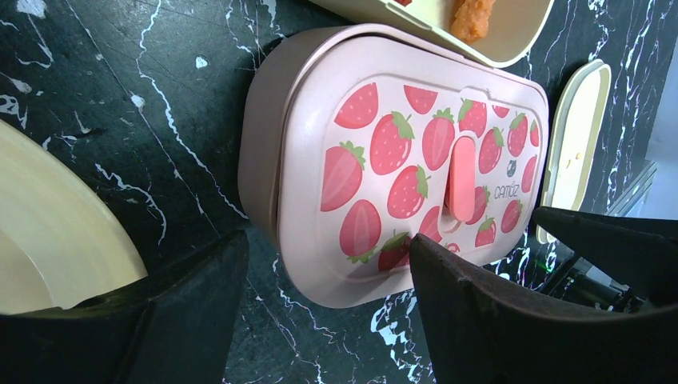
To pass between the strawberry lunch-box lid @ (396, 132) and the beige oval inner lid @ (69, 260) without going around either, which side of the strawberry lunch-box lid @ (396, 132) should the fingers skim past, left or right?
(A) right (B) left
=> B
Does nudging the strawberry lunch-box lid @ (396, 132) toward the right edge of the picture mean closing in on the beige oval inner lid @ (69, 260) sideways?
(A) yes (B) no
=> B
